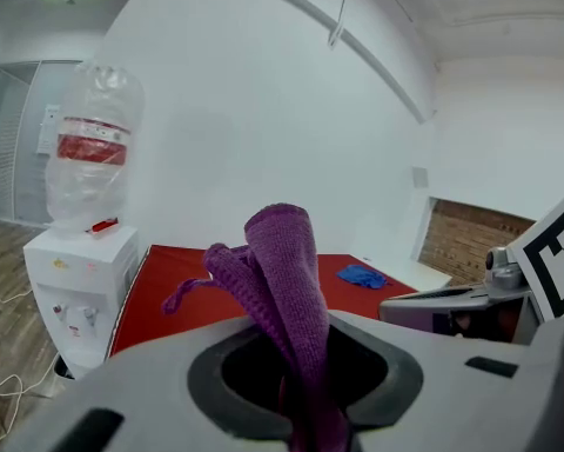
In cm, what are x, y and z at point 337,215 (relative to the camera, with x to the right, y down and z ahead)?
(35.2, -6.4, 108.2)

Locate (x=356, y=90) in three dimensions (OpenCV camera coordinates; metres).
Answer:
(0.452, -0.863, 0.891)

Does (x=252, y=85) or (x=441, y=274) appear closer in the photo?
(x=252, y=85)

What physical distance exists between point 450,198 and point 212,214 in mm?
1962

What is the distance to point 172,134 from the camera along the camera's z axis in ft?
1.928

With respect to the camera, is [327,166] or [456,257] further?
[456,257]

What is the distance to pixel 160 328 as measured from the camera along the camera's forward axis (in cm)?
32.2

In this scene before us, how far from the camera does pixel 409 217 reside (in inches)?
61.45

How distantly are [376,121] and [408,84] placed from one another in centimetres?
65.1

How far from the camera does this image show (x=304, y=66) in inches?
28.37

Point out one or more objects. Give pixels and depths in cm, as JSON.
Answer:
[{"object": "purple cloth", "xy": [283, 290], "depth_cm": 7.3}]

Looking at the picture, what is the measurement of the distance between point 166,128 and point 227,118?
0.245 meters

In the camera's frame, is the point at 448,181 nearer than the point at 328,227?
No

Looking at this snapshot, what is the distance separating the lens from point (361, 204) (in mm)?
1159

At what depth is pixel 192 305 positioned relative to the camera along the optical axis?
1.400 feet

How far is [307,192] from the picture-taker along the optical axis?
0.933 m

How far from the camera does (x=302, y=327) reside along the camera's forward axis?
0.231 feet

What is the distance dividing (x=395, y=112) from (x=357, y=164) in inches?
25.82
